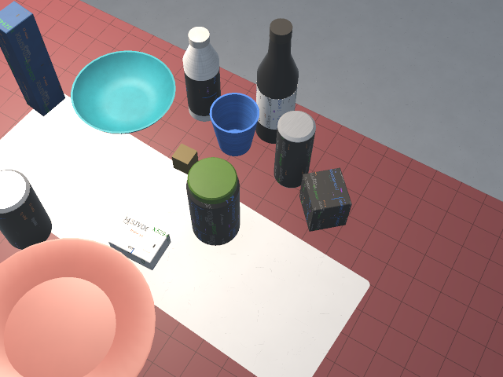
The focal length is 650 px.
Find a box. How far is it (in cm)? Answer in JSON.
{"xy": [324, 199], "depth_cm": 90.7}
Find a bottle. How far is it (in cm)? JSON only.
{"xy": [201, 74], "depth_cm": 95.0}
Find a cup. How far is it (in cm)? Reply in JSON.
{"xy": [234, 118], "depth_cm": 102.2}
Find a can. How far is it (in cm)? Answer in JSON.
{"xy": [21, 211], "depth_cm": 84.9}
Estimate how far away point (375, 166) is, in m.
1.014
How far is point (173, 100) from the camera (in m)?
1.025
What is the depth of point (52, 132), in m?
1.039
